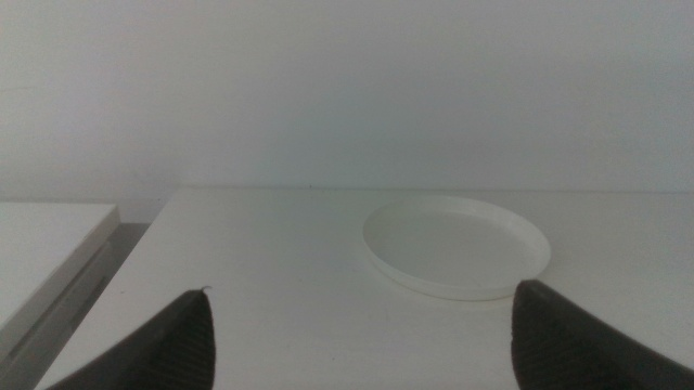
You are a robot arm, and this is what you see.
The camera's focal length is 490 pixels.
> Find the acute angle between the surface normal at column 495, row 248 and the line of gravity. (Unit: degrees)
0
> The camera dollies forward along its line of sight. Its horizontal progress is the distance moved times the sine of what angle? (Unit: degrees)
65
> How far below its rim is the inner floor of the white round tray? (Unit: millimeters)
15
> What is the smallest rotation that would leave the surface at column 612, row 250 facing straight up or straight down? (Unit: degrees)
0
